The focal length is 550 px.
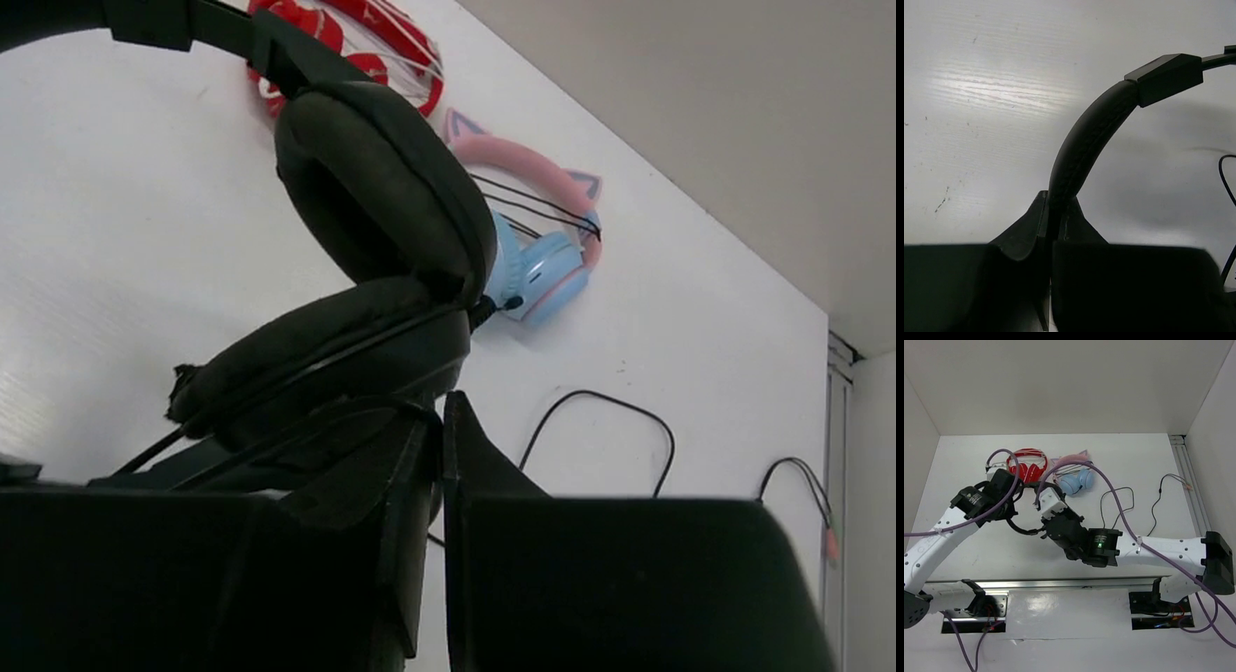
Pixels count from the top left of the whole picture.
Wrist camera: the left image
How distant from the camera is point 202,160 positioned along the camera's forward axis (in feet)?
1.334

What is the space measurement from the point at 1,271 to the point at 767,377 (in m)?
0.705

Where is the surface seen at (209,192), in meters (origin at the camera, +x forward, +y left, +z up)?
(0.400, 0.184, 0.102)

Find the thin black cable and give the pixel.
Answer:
(315,421)

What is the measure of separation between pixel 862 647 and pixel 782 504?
17.3 centimetres

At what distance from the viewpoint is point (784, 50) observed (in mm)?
522

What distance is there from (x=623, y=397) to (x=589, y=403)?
4.4 cm

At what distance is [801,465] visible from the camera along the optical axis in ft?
1.974

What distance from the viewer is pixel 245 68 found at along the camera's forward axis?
1.486ft

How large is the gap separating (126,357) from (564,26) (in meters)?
0.534

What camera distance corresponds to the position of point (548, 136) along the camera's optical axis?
60.3cm

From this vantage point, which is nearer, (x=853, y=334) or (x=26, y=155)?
(x=26, y=155)

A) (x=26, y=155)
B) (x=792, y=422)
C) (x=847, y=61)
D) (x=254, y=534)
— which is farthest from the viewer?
(x=792, y=422)

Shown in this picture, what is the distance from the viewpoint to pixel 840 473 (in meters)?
0.655

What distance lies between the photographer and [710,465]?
0.537m

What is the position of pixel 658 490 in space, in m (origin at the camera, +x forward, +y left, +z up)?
(0.494, -0.179, -0.143)

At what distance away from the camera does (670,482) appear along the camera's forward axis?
1.656 ft

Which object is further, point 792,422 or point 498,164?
point 792,422
